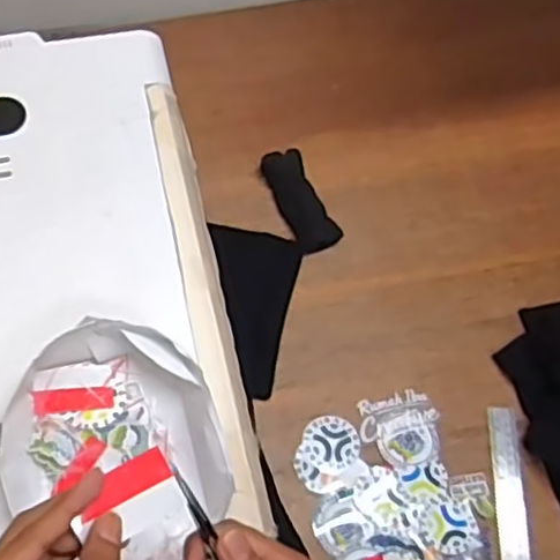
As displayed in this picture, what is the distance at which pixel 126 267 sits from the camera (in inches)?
24.99

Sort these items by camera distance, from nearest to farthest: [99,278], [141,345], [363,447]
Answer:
[141,345], [99,278], [363,447]

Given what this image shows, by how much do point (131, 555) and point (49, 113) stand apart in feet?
1.325

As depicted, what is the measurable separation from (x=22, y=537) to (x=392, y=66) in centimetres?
77.2

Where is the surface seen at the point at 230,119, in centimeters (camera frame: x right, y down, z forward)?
(-6.5, -19.8, 93.1)

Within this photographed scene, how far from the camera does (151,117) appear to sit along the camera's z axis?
0.698 m

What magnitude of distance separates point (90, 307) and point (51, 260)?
5.6 cm

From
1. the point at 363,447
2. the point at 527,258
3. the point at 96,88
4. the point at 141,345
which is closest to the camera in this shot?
the point at 141,345

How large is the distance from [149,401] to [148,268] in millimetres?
119

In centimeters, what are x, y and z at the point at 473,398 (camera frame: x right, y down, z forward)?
(20.1, 12.7, 81.6)

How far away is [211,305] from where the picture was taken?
0.642 m

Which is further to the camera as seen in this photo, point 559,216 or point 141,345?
point 559,216

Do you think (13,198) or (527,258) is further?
(527,258)

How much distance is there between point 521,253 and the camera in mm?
895

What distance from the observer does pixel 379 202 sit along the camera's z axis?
2.947ft

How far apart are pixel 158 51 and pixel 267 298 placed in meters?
0.284

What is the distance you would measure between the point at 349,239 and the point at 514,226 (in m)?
0.189

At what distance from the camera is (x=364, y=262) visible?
873 millimetres

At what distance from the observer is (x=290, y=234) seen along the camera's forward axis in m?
0.865

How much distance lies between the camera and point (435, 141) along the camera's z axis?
92.8cm

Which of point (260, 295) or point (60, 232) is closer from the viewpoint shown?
point (60, 232)

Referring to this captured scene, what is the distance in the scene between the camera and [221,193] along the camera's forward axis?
2.891ft

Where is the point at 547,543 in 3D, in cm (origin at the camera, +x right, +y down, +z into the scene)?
(26.6, 26.7, 77.8)
